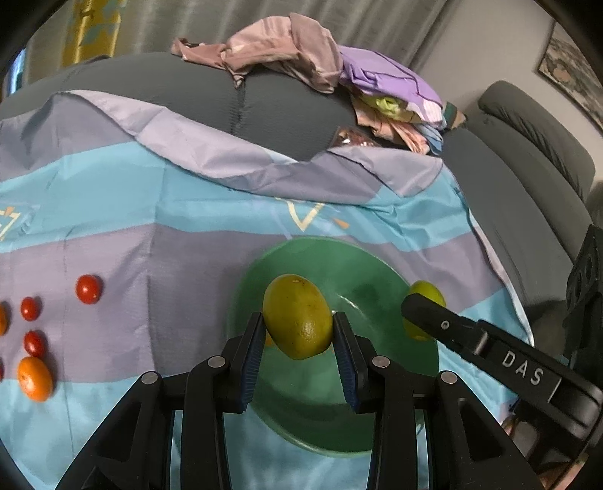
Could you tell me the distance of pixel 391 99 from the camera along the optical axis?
396 millimetres

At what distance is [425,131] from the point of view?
51.2 cm

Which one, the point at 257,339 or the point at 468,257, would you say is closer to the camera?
the point at 257,339

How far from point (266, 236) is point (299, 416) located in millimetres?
226

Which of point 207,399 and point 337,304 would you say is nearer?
point 207,399

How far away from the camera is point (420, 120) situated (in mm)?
465

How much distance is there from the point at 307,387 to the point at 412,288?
0.14m

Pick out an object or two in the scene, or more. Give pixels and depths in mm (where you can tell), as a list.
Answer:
- green bowl (376, 274): 260 mm
- orange (35, 378)
- grey sofa (264, 105): 400 mm
- yellow-green mango (297, 315): 104 mm

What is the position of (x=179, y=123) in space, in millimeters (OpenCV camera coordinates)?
(-210, -236, 315)

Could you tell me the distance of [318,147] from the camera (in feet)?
1.59

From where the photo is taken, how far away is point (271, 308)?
110 mm

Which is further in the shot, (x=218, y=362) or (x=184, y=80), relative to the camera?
(x=184, y=80)

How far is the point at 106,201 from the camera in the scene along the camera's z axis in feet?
0.82

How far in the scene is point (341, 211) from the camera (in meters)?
0.43

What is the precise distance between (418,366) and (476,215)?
1.537ft

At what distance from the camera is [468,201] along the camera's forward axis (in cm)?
47.4

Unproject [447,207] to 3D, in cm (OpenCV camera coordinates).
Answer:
(36.7, -12.6, 48.8)

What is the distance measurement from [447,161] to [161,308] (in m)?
0.71
